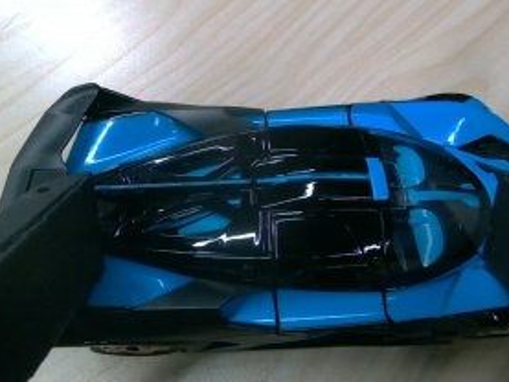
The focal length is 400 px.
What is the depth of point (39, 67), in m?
0.164
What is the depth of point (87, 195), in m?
0.079
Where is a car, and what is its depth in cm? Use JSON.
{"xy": [294, 219], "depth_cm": 8.4}
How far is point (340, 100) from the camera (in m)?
0.152
